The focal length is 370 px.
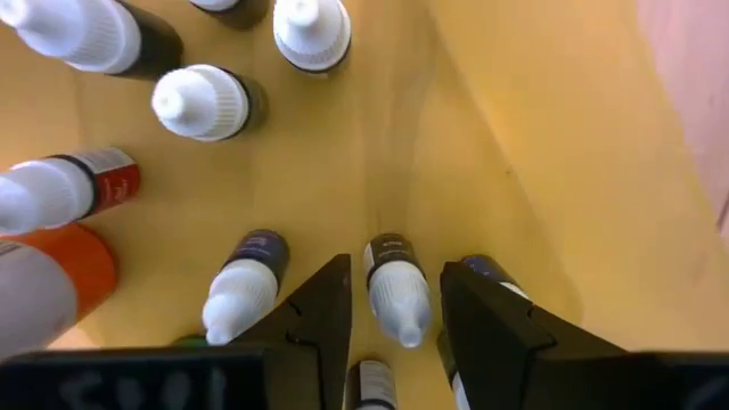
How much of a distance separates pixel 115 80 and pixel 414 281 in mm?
112

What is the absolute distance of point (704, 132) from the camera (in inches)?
5.12

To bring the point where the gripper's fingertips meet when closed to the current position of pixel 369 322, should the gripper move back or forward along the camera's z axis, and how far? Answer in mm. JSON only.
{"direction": "forward", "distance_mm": 34}

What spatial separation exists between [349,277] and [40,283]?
0.275ft

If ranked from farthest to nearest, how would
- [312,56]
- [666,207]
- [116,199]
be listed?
[666,207]
[116,199]
[312,56]

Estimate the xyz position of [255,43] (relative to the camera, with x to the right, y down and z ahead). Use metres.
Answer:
(-0.035, -0.051, 0.115)

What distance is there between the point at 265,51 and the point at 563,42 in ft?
0.316

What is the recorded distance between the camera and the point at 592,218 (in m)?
0.136

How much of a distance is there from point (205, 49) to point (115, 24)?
3.4 cm

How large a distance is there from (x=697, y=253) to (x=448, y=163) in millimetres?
107

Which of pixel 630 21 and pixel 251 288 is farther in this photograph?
pixel 630 21

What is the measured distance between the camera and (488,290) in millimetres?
82

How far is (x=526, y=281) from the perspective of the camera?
0.142m

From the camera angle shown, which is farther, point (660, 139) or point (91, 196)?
point (660, 139)

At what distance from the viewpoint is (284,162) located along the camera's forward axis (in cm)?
12.5

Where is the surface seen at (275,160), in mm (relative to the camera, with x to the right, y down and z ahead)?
(-31, -16, 125)

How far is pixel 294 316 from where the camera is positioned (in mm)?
68

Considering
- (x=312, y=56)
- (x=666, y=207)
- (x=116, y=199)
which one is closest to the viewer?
(x=312, y=56)

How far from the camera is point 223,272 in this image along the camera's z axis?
101 millimetres

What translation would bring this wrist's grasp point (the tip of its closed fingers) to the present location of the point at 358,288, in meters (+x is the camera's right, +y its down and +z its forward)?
(-0.014, 0.011, 0.030)

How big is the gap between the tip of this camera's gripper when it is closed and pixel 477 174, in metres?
0.047

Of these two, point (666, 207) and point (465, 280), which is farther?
point (666, 207)

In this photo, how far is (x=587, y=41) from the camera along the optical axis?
12.0 centimetres

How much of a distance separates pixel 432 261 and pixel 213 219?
8.0 centimetres

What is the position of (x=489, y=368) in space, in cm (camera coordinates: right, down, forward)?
(2.5, 3.3, 7.5)

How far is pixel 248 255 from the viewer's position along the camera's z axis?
4.35 inches

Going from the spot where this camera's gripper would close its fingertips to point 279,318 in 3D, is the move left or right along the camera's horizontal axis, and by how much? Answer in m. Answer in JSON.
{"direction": "left", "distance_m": 0.026}
